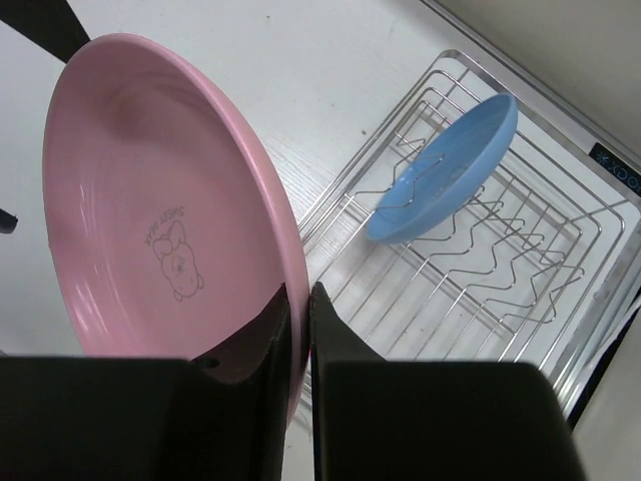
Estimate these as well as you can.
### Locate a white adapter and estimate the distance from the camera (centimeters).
I don't see the white adapter anywhere in the frame.

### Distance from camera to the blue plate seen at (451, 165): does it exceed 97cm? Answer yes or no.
No.

